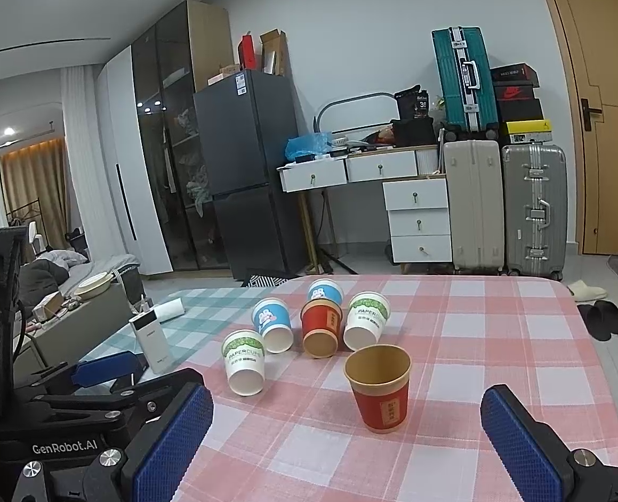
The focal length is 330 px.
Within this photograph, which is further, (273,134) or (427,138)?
(273,134)

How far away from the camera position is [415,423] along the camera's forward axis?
0.328 m

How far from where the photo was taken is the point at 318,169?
6.203ft

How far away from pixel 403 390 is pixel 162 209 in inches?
113.15

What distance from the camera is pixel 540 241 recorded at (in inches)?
55.17

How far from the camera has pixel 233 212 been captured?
227.4 cm

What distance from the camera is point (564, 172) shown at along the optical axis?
1.252m

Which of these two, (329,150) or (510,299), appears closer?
(510,299)

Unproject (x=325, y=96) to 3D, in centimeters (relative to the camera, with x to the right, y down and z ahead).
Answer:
(9.3, -113.8, 221.6)

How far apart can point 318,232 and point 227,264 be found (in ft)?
2.528

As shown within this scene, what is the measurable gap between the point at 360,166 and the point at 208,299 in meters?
1.125

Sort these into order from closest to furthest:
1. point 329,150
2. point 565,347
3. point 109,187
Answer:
point 565,347
point 329,150
point 109,187

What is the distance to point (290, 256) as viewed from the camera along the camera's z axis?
2.265 m

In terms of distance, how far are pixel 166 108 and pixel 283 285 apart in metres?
2.326

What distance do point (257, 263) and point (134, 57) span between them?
7.772 ft

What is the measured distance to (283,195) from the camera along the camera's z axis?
7.213 ft

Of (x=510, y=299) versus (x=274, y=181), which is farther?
(x=274, y=181)

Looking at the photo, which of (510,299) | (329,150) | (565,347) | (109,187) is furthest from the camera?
(109,187)

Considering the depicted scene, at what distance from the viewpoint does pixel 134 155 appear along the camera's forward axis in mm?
2657

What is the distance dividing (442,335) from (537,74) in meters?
2.084

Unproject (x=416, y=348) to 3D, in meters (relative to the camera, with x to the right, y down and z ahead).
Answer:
(0.166, 0.150, 0.474)

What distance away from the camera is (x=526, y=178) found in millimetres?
1369

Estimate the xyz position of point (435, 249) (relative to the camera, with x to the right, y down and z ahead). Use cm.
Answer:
(71.5, -2.3, 176.3)
